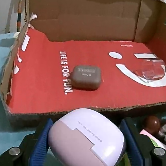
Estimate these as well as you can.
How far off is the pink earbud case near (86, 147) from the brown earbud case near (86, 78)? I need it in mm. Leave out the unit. 164
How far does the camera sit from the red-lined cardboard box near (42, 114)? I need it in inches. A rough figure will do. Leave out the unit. 6
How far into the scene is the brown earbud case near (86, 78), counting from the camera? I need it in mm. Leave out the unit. 244
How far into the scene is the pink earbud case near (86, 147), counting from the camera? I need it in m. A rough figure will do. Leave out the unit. 0.09
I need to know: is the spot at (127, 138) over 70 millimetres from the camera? yes
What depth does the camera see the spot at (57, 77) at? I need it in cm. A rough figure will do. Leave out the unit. 27
